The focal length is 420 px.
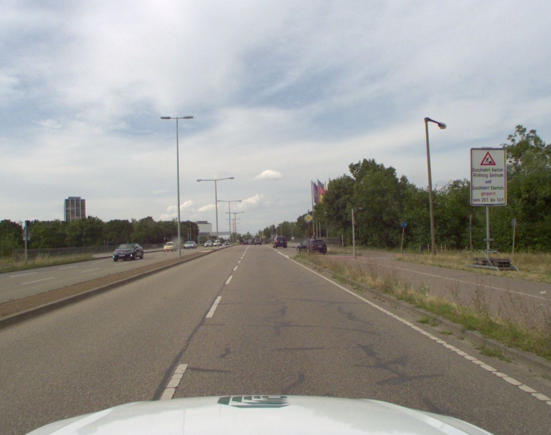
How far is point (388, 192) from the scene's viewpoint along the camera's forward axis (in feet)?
142

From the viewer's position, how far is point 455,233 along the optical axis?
40.3m

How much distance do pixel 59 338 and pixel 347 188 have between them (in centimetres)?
4507

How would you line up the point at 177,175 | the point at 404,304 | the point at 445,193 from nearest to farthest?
the point at 404,304 → the point at 177,175 → the point at 445,193

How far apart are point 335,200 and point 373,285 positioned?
3839 centimetres

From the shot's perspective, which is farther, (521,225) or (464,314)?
(521,225)

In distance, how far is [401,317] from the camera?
27.0 ft

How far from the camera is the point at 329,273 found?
56.3 feet

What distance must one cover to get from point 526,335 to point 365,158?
46.1 metres

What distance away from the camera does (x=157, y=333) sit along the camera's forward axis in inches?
269

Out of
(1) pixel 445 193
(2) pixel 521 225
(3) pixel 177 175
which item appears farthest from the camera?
(1) pixel 445 193

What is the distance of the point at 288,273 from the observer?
1816 centimetres

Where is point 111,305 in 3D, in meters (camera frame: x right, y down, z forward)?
(-3.94, 2.08, 9.80)

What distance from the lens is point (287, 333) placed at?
6686 mm

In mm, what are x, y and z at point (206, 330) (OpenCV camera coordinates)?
(-1171, 1867, 6927)

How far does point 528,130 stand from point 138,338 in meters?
53.0

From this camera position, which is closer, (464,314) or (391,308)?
(464,314)

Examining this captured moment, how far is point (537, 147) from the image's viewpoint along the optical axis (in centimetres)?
4520

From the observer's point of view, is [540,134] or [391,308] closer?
[391,308]

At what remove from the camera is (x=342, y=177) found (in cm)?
5327

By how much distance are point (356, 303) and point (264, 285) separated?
4.30 meters

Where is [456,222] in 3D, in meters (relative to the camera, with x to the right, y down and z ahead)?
(15.28, 0.51, 37.47)

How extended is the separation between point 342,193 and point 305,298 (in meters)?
39.7
